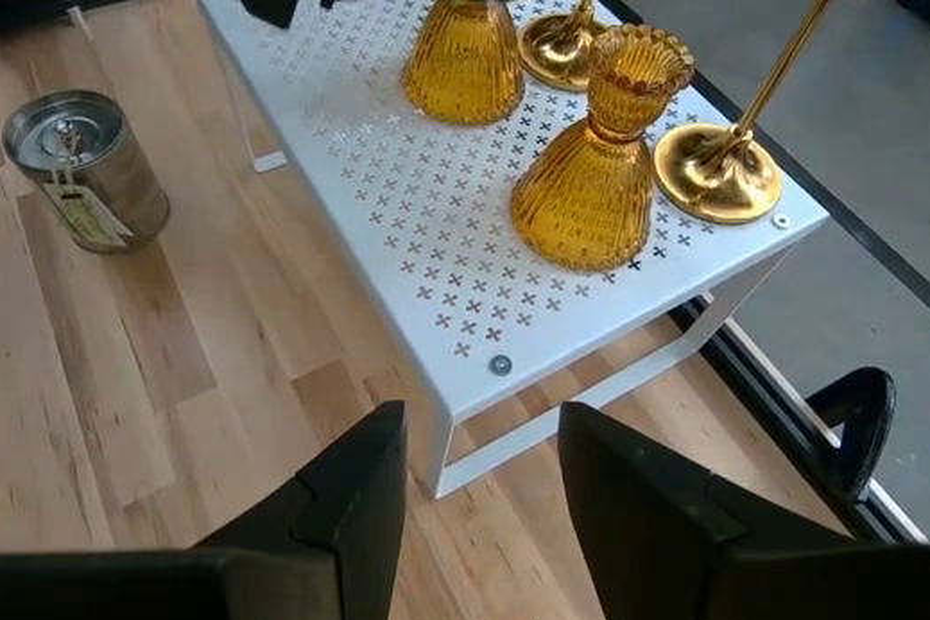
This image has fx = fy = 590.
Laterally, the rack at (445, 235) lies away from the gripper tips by 0.8 centimetres to the left.
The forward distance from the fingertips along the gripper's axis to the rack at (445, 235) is 18.1 centimetres.
